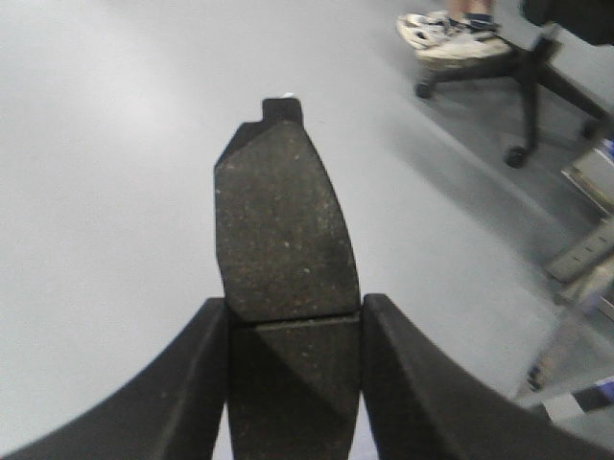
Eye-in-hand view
Operator: which one is more distant the spot at (289, 53) or the spot at (437, 279)
Robot: The spot at (289, 53).
Operator: which one is more distant the spot at (508, 300) or the spot at (146, 298)
Robot: The spot at (508, 300).
Operator: which one is more distant the spot at (375, 120) or the spot at (172, 150)
Robot: The spot at (375, 120).
Operator: Find the depth of the spot at (375, 193). A rough figure will do.
Robot: 1.4 metres.
Operator: How far do you reckon the spot at (375, 193) is from the spot at (375, 120)? A rough figure will do.
Robot: 0.3 metres.
